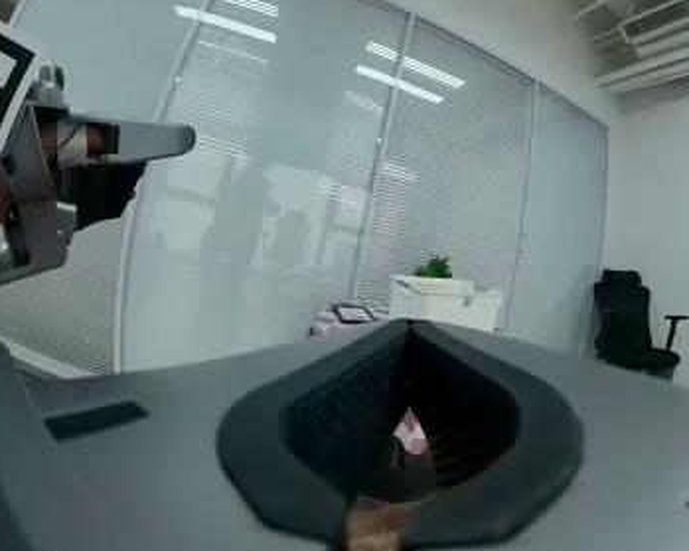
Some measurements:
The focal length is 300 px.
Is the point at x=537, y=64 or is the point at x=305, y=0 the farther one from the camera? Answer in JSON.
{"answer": "point at x=537, y=64"}
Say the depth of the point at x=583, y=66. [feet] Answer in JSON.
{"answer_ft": 5.3}
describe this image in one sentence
A wrist-camera view of an office with a dark gripper in front, another robot gripper at the upper left, glass partitions with blinds, a white container with a green plant showing above it, and a black office chair on the right.
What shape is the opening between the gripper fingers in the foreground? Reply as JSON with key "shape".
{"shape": "diamond"}
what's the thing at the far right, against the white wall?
Black office chair
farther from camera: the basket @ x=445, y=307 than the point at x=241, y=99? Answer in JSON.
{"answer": false}
